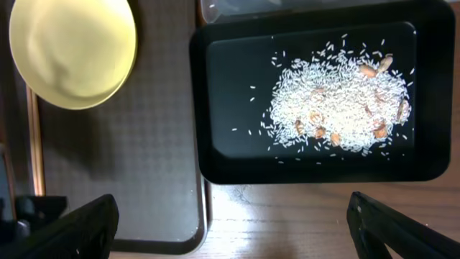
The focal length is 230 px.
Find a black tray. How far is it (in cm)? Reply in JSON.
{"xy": [233, 47], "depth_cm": 29.5}
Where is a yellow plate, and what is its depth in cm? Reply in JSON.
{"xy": [74, 39], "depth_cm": 31.9}
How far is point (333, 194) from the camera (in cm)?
30.2
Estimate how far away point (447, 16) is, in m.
0.232
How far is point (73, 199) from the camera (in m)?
0.357
